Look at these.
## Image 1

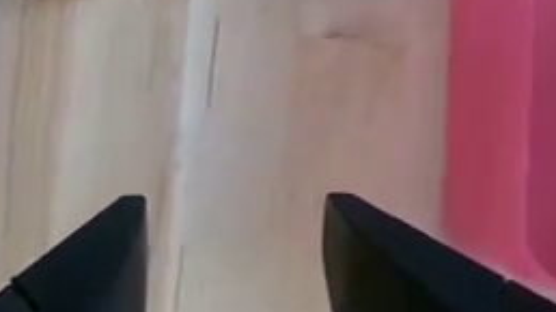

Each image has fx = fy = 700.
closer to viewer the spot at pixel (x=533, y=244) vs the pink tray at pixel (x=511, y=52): The pink tray at pixel (x=511, y=52)
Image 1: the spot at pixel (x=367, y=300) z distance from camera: 3.6 inches
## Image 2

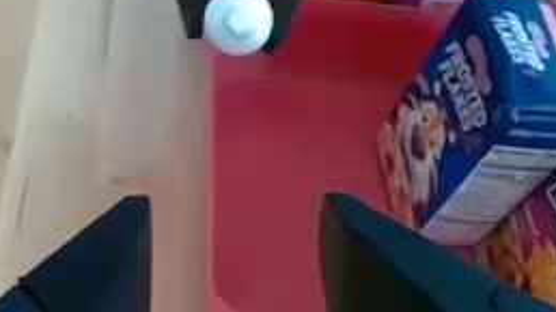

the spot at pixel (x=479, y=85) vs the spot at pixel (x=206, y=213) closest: The spot at pixel (x=479, y=85)
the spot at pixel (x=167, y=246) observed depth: 14.4 inches
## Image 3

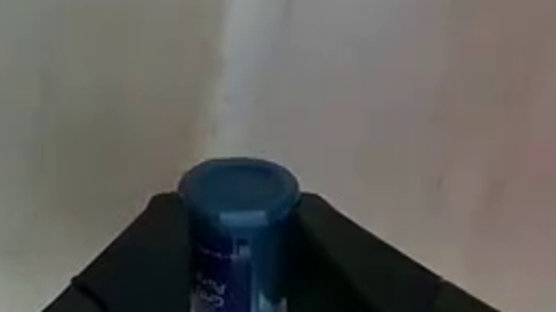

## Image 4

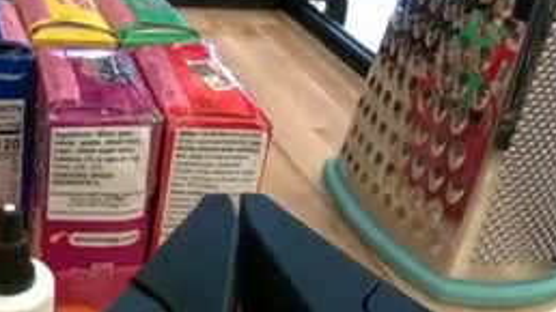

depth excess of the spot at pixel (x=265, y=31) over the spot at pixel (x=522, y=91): 15.5 inches
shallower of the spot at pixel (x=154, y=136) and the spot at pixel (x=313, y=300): The spot at pixel (x=313, y=300)
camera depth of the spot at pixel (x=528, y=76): 13.8 inches
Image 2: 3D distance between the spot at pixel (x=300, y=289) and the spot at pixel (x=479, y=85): 5.3 inches
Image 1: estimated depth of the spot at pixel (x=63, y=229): 10.0 inches
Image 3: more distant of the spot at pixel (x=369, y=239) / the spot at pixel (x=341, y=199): The spot at pixel (x=341, y=199)
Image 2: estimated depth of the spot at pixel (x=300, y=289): 14.6 inches
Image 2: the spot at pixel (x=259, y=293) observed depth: 14.3 inches
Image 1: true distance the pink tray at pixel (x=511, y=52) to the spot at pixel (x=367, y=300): 6.5 inches
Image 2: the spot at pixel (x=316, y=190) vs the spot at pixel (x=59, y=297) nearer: The spot at pixel (x=59, y=297)
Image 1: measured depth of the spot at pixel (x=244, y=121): 10.8 inches
